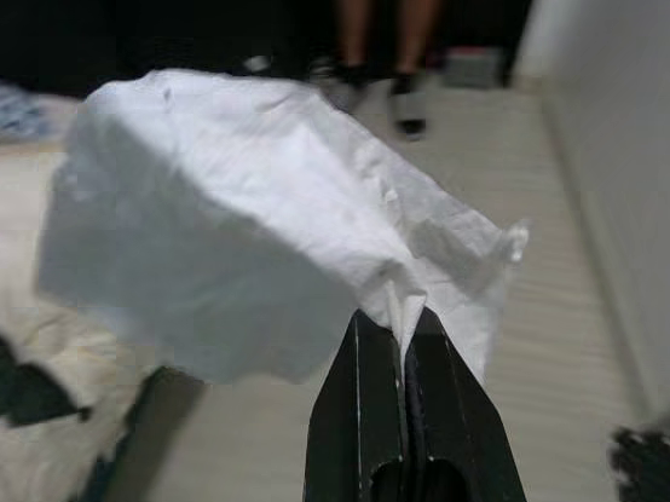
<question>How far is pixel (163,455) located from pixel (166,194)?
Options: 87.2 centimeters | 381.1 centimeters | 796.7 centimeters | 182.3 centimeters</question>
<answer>87.2 centimeters</answer>
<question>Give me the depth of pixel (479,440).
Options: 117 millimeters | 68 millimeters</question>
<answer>68 millimeters</answer>
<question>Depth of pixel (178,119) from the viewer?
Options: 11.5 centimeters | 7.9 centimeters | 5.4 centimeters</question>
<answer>11.5 centimeters</answer>
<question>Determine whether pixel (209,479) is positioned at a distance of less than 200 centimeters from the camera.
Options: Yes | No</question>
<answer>Yes</answer>
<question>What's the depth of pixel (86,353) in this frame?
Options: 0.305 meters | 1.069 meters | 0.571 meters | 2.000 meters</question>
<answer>0.571 meters</answer>
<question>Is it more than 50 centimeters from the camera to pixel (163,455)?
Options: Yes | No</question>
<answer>Yes</answer>
